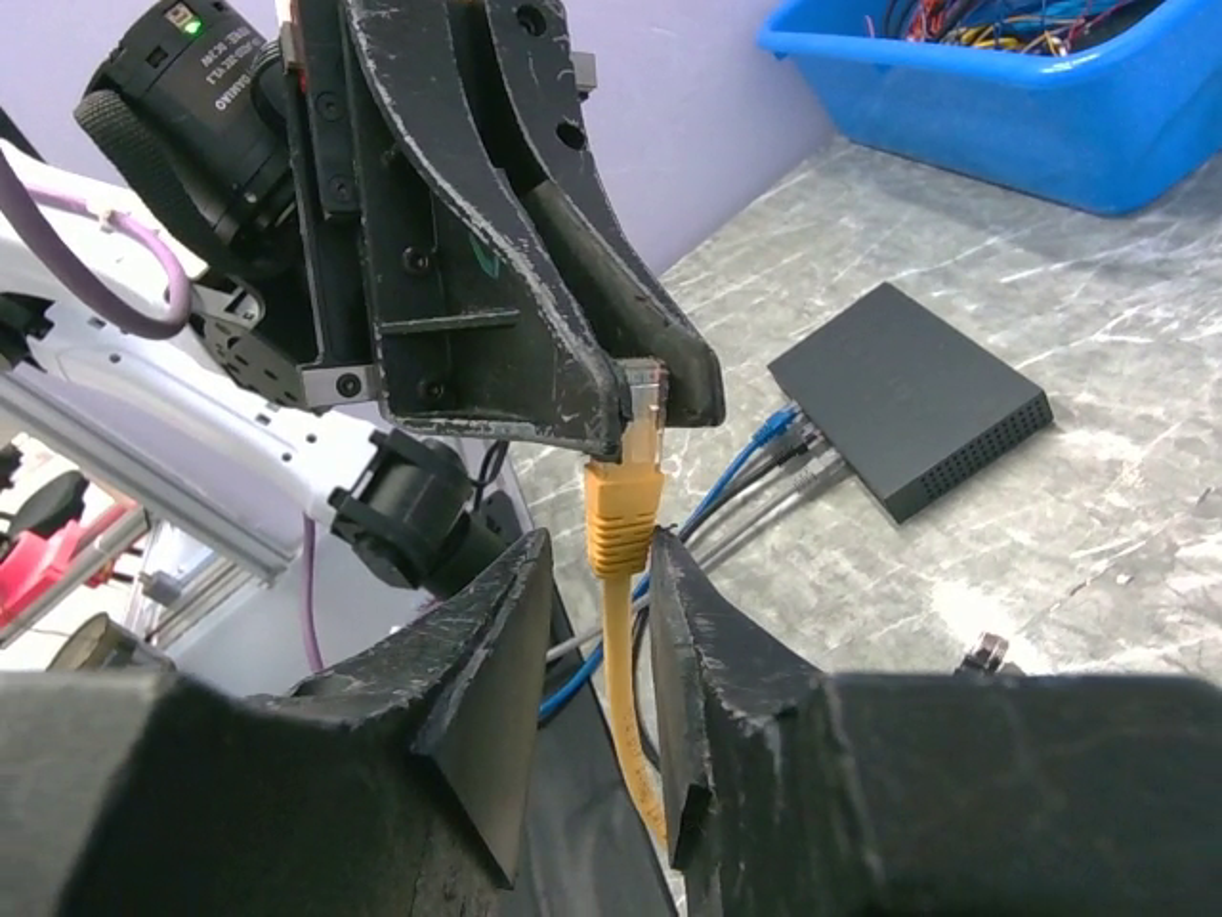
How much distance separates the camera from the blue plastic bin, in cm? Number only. 40.7
